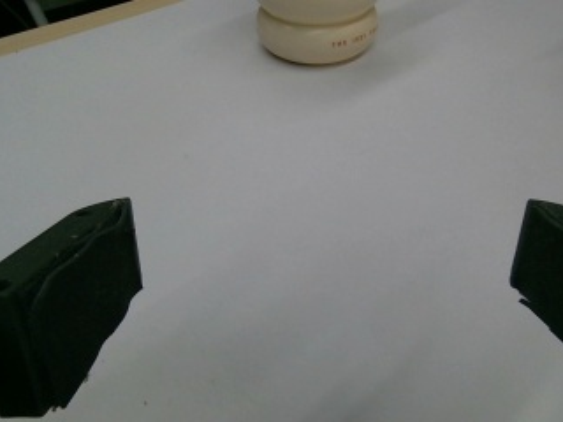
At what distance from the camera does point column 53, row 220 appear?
21.2 cm
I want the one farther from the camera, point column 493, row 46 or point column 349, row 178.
point column 493, row 46
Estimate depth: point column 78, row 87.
30.2 cm
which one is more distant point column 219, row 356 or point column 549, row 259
point column 219, row 356
